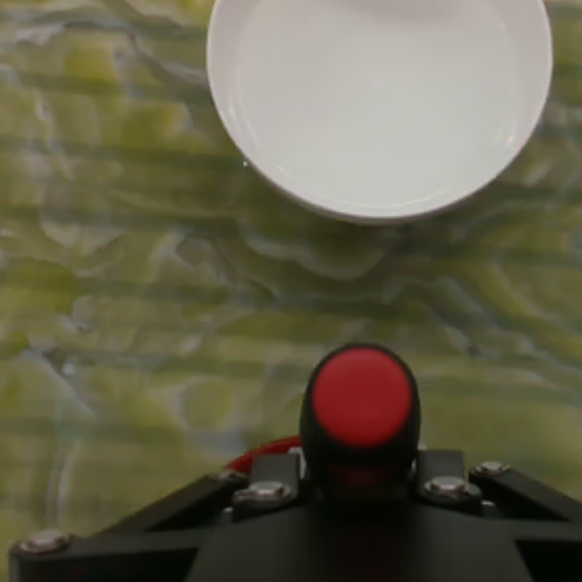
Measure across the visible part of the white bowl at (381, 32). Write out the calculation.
True span ≈ 18.3 cm
Opposite edges: (209, 58), (551, 58)
Span in pixels = 551 - 209 = 342 px
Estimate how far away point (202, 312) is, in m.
0.548
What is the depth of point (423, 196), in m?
0.521
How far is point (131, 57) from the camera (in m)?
0.577
